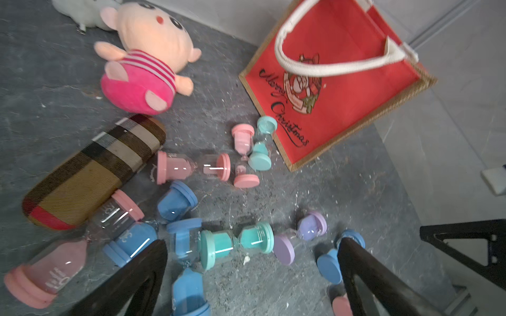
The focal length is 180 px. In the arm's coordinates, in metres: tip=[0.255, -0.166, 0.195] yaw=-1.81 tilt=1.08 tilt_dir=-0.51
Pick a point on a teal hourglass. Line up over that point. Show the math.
Teal hourglass: pixel (236, 243)
Spot straight below the gripper: (191, 260)
Error right in the image ≈ 0.064 m
Error up in the image ≈ 0.021 m
Image right, in the arm's axes = (cos(yaw), sin(yaw)) = (cos(-1.81), sin(-1.81)) = (-0.237, -0.972)
Image up, in the arm's axes = (-sin(yaw), cos(yaw)) = (0.972, -0.237)
Move = error right × image right + error up × image up = 0.064 × (-0.237, -0.972) + 0.021 × (0.972, -0.237) = (0.005, -0.067) m
New position = tip + move = (0.255, -0.166) + (0.005, -0.067) = (0.260, -0.233) m
Distance to move = √(0.005² + (-0.067)²) = 0.067 m
Lined up already (within 0.02 m)? 0.067 ≥ 0.02, so no
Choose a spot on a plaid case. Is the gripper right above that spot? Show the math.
Plaid case: pixel (93, 175)
Spot straight below the gripper: (191, 260)
Error right in the image ≈ -0.128 m
Error up in the image ≈ 0.076 m
Image right, in the arm's axes = (cos(yaw), sin(yaw)) = (cos(-1.81), sin(-1.81)) = (-0.237, -0.972)
Image up, in the arm's axes = (-sin(yaw), cos(yaw)) = (0.972, -0.237)
Move = error right × image right + error up × image up = -0.128 × (-0.237, -0.972) + 0.076 × (0.972, -0.237) = (0.104, 0.106) m
New position = tip + move = (0.255, -0.166) + (0.104, 0.106) = (0.359, -0.060) m
Distance to move = √(0.104² + 0.106²) = 0.148 m
Lined up (within 0.02 m)? 0.148 ≥ 0.02, so no
